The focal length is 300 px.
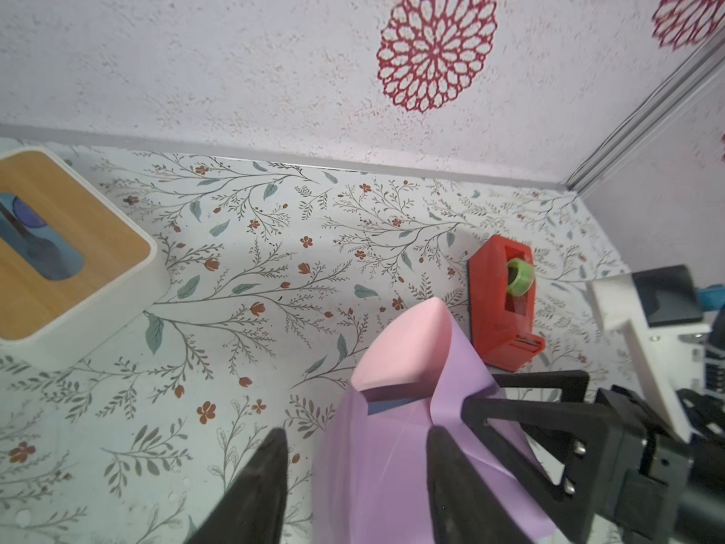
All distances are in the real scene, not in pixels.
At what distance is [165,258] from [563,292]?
547 mm

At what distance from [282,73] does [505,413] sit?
1.454 feet

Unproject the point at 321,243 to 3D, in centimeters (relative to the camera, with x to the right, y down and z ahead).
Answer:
(-5.5, -3.6, 40.0)

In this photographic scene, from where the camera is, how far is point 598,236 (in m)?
0.583

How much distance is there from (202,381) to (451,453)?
0.906ft

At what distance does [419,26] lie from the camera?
39.3cm

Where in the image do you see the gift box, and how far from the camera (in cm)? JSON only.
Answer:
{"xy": [389, 406], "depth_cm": 19.4}

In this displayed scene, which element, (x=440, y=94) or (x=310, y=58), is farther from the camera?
(x=440, y=94)

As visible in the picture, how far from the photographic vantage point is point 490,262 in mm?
398

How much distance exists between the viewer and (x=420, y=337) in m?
0.189

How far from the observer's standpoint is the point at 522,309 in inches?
14.55

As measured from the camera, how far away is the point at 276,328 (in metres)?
0.330

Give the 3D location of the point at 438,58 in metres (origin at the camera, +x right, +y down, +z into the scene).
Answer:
(0.109, -0.285, 0.429)

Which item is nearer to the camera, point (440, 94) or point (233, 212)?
point (233, 212)

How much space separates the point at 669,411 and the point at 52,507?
15.94 inches

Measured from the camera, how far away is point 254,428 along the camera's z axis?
0.917 feet

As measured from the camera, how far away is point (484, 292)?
0.391 meters
